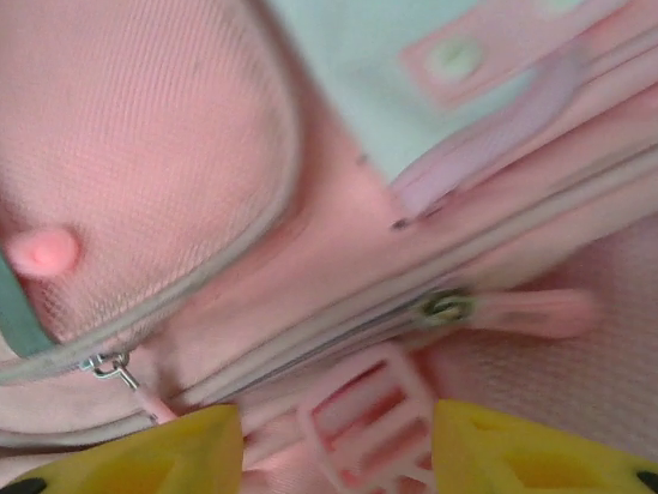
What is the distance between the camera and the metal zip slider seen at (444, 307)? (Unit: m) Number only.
0.111
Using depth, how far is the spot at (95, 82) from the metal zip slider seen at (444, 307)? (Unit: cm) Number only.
12.2
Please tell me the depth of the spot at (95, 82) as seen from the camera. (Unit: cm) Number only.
14.3
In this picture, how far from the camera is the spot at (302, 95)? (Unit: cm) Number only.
12.8
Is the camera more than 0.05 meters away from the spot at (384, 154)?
Yes.
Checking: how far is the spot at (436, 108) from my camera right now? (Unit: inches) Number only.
4.6
